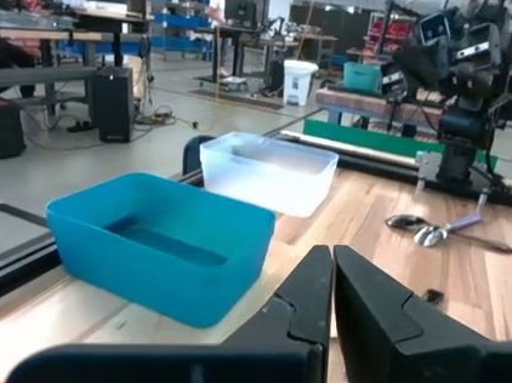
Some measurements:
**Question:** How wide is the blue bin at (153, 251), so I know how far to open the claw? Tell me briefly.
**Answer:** About 20.2 cm, judging by the image.

